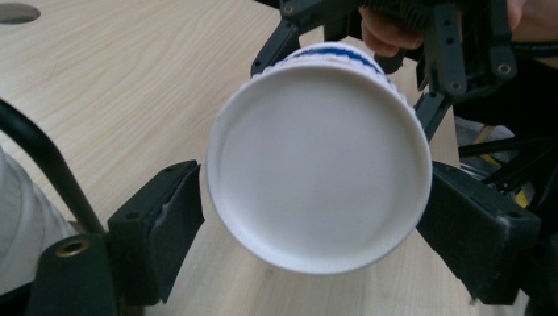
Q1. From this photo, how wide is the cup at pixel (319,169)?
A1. Roughly 58 mm.

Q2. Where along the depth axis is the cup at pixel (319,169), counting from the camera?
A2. It's about 78 mm away.

